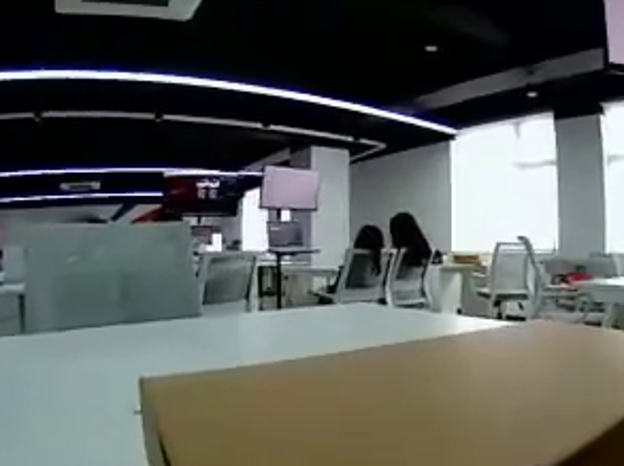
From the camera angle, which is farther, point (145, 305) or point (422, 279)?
point (422, 279)

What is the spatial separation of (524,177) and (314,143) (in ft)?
9.296

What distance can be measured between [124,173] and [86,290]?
535.4 centimetres

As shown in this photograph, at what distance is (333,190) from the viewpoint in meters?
6.219

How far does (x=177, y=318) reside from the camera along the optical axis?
1.042m

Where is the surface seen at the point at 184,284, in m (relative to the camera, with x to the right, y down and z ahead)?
(-0.322, 0.119, 1.092)

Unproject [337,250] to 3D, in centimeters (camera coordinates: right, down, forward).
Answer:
(35.2, 23.3, 618.0)

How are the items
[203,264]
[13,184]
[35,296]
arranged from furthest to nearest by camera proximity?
[13,184]
[203,264]
[35,296]

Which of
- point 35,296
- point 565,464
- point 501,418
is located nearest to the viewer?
point 565,464

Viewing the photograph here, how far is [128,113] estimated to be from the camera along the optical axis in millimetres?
4853

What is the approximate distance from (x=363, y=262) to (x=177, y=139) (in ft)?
12.778

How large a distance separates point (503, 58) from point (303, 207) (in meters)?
2.480

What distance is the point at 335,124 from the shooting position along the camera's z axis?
19.215 ft

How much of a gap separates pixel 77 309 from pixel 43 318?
8.8 cm

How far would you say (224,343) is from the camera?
726 mm

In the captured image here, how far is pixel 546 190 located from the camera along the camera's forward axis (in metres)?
4.789

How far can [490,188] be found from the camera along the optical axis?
5.390 metres

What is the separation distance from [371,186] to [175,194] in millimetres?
3736

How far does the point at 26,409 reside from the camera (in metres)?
0.379

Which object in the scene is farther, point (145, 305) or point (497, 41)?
point (497, 41)

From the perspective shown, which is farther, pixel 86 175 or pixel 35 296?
pixel 86 175

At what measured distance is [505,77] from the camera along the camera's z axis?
4359 mm

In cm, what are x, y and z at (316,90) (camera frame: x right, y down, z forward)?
(1.5, -155.3, 471.6)
